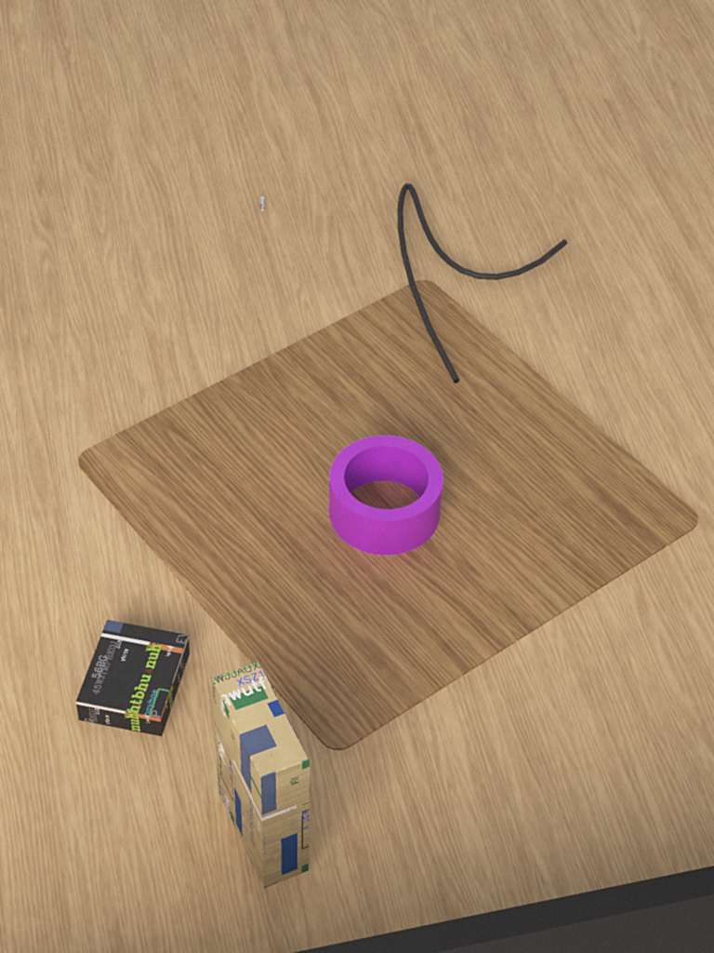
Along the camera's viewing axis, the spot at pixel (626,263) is 6.3 ft out.
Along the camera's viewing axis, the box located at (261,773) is 4.3 ft out.
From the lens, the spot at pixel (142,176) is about 6.6 ft away.
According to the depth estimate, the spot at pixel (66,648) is 5.2 ft from the camera.
